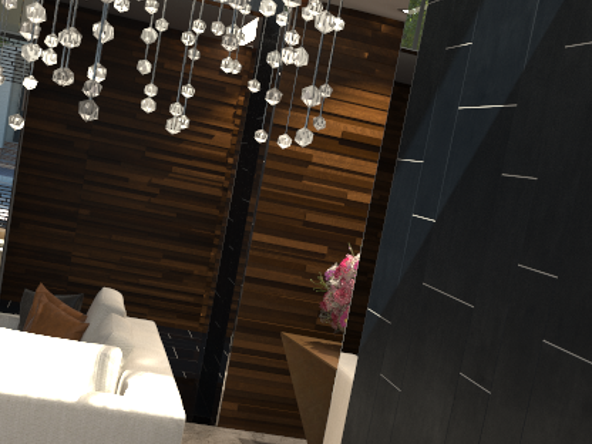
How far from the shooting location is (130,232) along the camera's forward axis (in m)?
12.2

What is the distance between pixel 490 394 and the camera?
122 inches

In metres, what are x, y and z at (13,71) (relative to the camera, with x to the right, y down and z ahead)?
(-1.94, -1.01, 9.07)

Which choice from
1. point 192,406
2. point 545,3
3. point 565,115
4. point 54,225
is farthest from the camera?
point 54,225

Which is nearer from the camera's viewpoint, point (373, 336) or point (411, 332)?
point (411, 332)

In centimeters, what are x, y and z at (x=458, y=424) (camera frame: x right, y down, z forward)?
(44, 55, 330)

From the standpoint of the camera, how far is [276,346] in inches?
319

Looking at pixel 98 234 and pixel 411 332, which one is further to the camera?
pixel 98 234

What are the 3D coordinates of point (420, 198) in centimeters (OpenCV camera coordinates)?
(42, -8, 413)

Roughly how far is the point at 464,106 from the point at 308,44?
167 inches

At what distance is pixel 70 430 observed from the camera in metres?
4.98

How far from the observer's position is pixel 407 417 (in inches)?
149

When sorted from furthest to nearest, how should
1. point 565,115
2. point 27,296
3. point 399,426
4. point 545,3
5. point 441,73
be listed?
point 27,296 → point 441,73 → point 399,426 → point 545,3 → point 565,115

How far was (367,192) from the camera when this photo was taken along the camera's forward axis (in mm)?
8117

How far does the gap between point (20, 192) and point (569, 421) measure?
9952 millimetres

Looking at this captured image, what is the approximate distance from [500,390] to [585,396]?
52cm

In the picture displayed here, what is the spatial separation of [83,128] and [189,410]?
4338mm

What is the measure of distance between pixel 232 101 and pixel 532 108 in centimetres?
914

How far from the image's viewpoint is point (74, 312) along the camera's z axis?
22.9 feet

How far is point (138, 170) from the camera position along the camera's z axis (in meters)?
12.2

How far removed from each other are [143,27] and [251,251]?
15.2ft

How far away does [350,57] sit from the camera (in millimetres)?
8044

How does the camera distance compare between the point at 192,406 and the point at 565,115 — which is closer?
the point at 565,115
